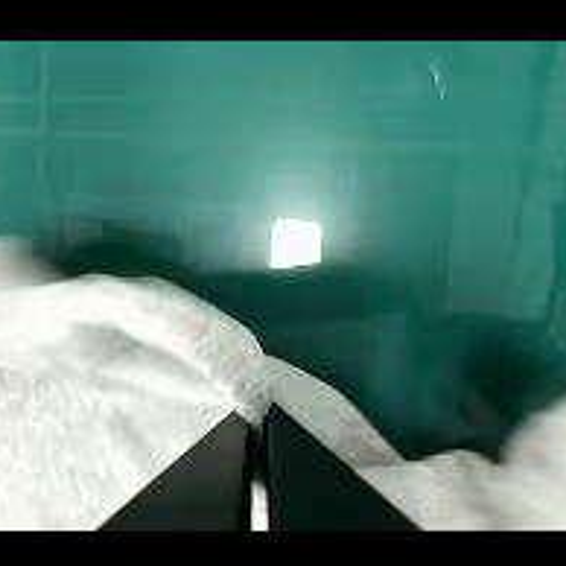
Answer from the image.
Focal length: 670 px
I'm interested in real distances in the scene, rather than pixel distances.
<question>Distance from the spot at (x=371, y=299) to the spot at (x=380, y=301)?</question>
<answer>0.3 centimeters.</answer>
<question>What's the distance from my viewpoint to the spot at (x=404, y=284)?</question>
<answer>23.6 centimeters.</answer>
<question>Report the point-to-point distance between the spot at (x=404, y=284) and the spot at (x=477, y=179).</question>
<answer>4.1 centimeters.</answer>
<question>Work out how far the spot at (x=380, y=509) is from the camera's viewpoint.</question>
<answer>11.2 centimeters.</answer>
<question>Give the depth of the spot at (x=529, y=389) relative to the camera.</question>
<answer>22.7 centimeters.</answer>
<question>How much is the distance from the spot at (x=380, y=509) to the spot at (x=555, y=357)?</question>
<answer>13.4 centimeters.</answer>
